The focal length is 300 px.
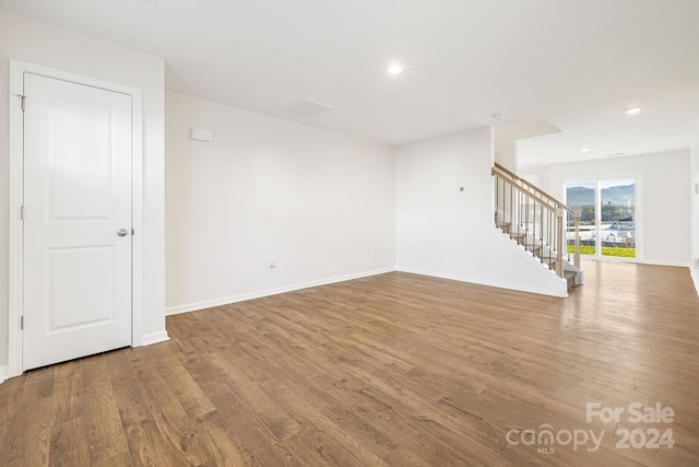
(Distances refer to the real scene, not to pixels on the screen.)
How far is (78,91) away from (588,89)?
4993 millimetres

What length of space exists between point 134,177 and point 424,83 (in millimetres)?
3005

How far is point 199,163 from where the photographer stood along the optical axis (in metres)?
3.76

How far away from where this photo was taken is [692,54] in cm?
272

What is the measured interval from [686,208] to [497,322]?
7.02 metres

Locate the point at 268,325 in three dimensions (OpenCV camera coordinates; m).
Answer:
(-0.86, 0.97, 3.21)

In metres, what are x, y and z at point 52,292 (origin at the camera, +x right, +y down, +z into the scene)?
(-2.28, 0.45, 2.34)

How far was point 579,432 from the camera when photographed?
1.57 m

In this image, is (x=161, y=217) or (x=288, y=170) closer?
(x=161, y=217)

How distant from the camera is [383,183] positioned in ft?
20.3

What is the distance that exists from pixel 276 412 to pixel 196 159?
3.13 meters

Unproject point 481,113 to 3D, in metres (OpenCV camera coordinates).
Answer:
(1.85, -1.69, 4.29)

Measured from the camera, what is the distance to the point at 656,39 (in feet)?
8.21

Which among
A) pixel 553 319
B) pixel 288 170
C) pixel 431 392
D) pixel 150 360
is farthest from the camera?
pixel 288 170

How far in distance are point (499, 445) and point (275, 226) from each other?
371 cm

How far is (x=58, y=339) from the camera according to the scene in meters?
2.36

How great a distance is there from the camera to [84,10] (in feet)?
7.15

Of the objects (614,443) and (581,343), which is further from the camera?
(581,343)

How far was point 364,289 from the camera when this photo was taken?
484cm

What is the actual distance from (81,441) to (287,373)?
44.5 inches

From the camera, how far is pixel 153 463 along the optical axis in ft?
4.57

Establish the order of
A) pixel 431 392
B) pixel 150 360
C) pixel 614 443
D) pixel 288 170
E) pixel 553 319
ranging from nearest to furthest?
pixel 614 443 → pixel 431 392 → pixel 150 360 → pixel 553 319 → pixel 288 170

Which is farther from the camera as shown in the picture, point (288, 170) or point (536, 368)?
point (288, 170)
